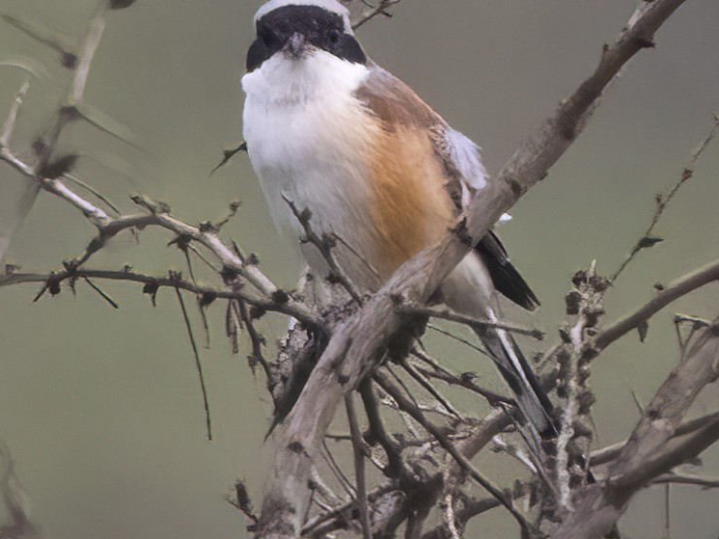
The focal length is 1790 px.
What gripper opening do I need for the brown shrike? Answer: 56 millimeters.
